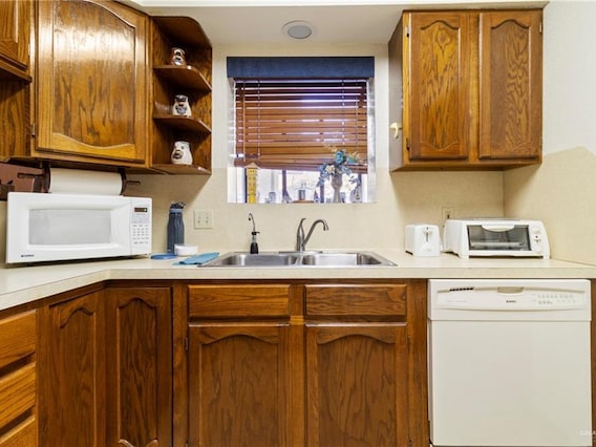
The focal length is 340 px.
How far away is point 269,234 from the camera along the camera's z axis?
1986mm

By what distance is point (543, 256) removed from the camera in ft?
4.98

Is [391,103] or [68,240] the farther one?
[391,103]

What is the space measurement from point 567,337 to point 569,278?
219 mm

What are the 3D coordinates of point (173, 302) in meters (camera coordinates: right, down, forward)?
(-0.49, 0.31, 1.35)

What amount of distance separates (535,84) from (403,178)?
754 mm

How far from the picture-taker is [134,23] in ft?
5.23

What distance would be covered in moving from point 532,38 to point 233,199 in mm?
1739

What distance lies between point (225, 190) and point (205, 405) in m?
1.13

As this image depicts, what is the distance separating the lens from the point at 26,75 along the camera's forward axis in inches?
51.1

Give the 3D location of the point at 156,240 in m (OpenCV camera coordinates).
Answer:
(-0.83, 0.10, 2.00)

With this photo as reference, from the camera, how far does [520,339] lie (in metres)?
1.26

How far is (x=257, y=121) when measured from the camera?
6.79 ft

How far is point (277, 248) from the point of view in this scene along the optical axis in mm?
1983

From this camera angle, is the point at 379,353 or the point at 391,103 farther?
the point at 391,103

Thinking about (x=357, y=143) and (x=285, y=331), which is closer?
(x=285, y=331)

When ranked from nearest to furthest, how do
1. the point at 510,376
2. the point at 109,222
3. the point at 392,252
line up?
the point at 510,376, the point at 109,222, the point at 392,252

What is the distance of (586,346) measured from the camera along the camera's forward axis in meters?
1.25

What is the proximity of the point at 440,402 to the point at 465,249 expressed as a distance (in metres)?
0.68

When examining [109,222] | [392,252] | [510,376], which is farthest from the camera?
[392,252]

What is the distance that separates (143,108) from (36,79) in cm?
41

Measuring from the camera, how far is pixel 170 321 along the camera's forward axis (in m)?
1.34

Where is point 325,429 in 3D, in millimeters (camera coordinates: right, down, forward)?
(110, 811, 1331)
